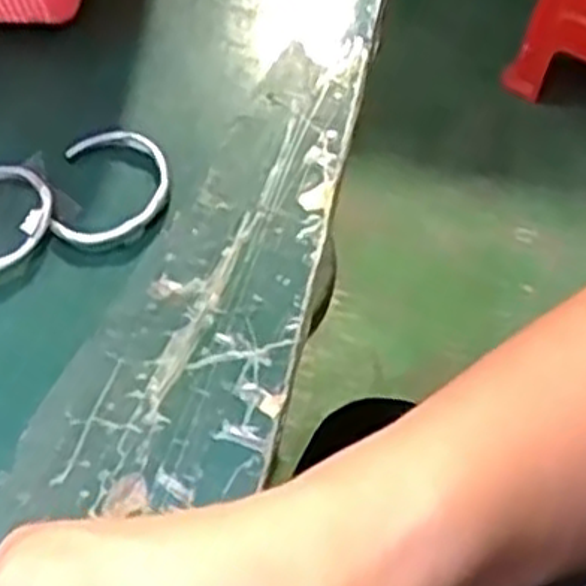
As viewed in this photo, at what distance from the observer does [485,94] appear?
1.527m

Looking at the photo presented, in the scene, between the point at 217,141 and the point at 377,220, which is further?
the point at 377,220

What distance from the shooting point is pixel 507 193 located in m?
1.427

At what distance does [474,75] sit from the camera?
1.547m

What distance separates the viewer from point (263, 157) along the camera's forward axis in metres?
0.460

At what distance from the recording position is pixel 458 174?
1.444m

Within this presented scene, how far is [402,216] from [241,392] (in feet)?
3.179

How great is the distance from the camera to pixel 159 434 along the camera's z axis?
0.370 m

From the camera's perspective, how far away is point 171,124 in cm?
46.6

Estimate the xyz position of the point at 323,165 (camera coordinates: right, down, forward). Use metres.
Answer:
(0.014, -0.060, 0.453)

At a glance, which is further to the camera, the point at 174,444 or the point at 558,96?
the point at 558,96

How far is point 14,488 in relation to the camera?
360 millimetres

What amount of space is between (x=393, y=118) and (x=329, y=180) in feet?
3.443

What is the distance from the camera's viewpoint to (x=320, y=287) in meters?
1.267

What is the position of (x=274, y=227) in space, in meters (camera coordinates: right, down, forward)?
(-0.008, -0.029, 0.431)

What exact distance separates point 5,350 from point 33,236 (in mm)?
53

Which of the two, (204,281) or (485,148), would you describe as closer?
(204,281)

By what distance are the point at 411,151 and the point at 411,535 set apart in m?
1.267

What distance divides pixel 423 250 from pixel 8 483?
0.997 meters

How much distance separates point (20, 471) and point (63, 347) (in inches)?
2.26

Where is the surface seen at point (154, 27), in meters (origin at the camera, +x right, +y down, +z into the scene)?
(-0.073, -0.140, 0.519)

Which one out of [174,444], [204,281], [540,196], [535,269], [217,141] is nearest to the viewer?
[174,444]

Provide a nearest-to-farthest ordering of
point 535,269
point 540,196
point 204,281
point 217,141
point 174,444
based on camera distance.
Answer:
point 174,444 → point 204,281 → point 217,141 → point 535,269 → point 540,196
